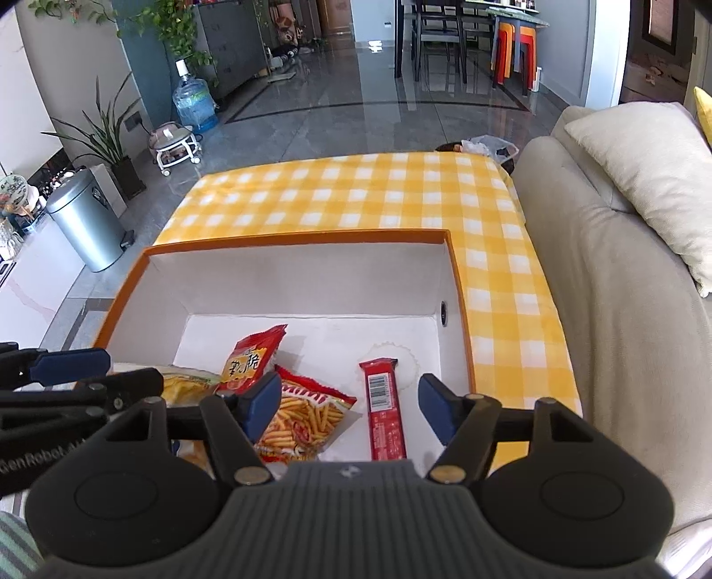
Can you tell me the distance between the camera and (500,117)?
167.3 cm

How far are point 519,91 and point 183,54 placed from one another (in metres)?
2.553

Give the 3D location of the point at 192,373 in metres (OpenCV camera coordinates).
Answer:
(-0.145, 0.066, 0.277)

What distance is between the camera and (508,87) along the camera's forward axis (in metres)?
2.034

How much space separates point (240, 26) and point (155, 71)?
1052mm

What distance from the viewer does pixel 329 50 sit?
3.523 m

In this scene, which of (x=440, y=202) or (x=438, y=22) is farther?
(x=438, y=22)

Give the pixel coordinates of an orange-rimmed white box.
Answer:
(449, 275)

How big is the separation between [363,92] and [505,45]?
1.137 metres

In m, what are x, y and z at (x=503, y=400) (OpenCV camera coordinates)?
(0.138, 0.090, 0.270)

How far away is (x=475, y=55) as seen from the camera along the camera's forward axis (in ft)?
9.281

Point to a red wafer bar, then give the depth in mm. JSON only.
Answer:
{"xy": [384, 410], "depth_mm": 264}

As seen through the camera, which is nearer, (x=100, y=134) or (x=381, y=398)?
(x=381, y=398)

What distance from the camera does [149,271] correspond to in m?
0.298

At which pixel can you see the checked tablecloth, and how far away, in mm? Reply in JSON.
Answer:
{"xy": [356, 195], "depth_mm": 488}

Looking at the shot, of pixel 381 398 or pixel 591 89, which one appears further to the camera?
pixel 591 89

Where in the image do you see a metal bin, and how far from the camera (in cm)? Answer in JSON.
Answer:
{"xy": [86, 223], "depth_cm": 98.2}

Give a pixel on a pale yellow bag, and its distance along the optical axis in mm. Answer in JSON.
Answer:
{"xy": [187, 385], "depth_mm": 260}

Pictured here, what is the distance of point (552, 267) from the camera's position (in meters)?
0.535

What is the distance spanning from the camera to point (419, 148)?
141.9 cm

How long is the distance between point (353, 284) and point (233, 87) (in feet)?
9.449

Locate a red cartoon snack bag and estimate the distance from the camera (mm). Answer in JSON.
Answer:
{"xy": [248, 361], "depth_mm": 280}

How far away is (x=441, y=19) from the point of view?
2.023m
